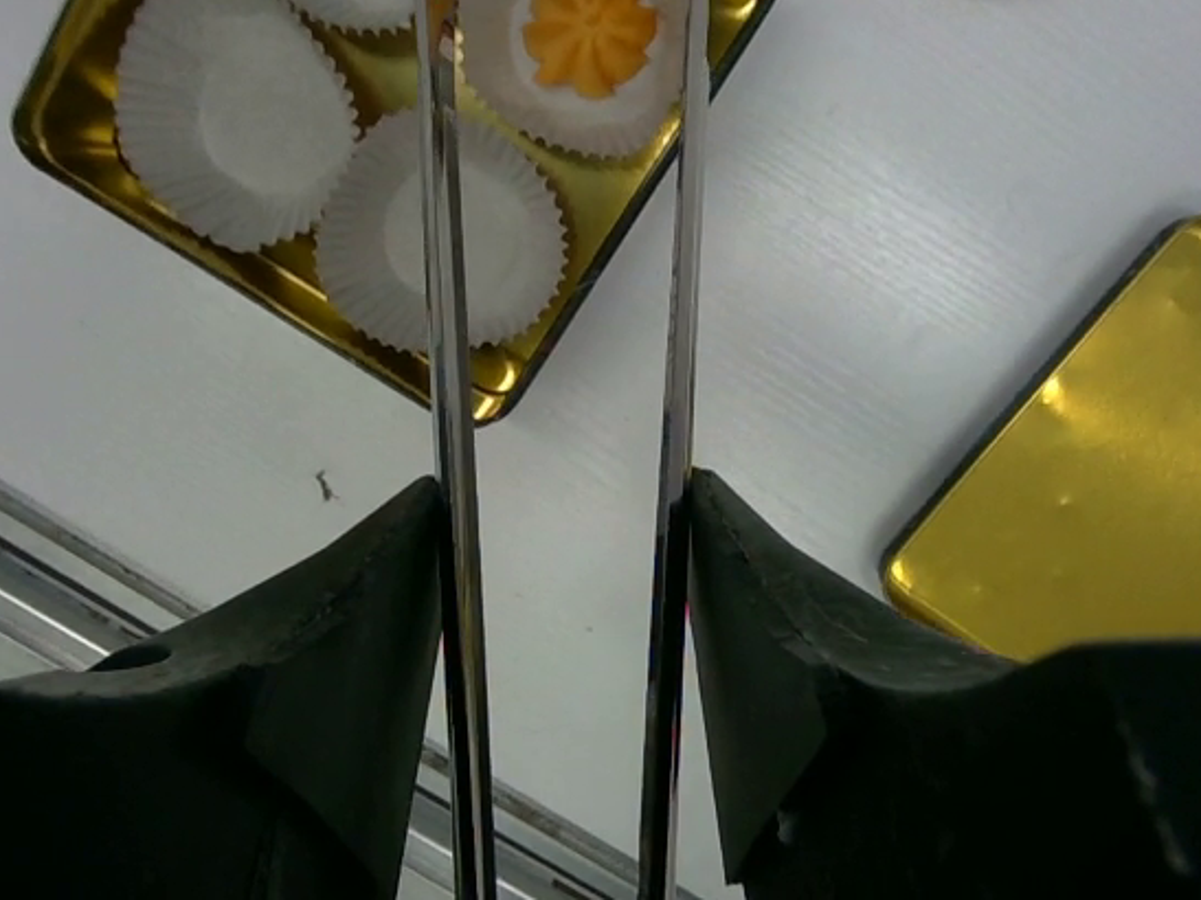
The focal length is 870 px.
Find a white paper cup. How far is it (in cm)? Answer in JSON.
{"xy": [233, 110], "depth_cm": 29.3}
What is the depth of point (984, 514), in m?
0.313
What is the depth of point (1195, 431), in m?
0.303
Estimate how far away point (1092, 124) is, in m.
0.285
